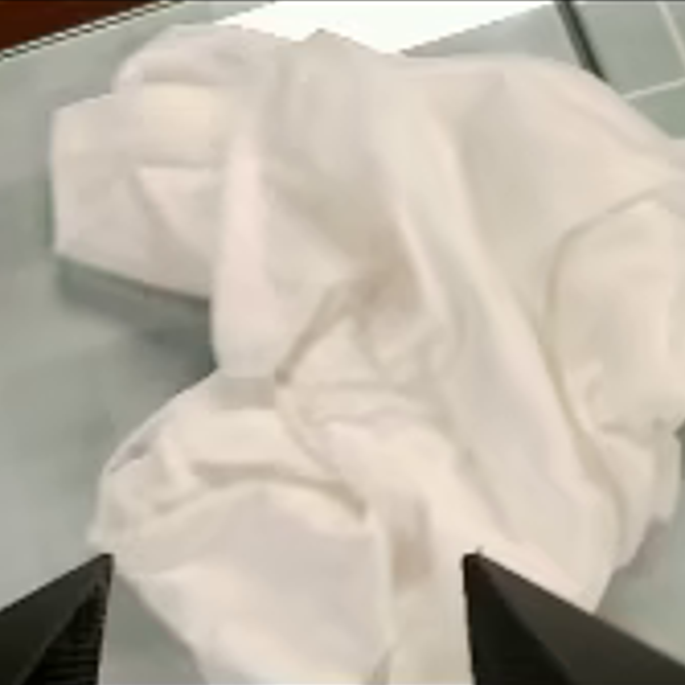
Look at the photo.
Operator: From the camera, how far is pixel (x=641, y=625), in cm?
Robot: ~33.8 centimetres.
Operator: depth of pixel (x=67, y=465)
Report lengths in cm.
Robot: ~35.1 centimetres.
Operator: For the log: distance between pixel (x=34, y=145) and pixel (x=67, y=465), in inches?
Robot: ~5.4 inches.
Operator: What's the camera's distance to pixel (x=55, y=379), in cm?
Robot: ~36.2 centimetres.
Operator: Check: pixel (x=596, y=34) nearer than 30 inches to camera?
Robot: Yes.
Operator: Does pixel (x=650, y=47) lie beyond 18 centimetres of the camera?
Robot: Yes.
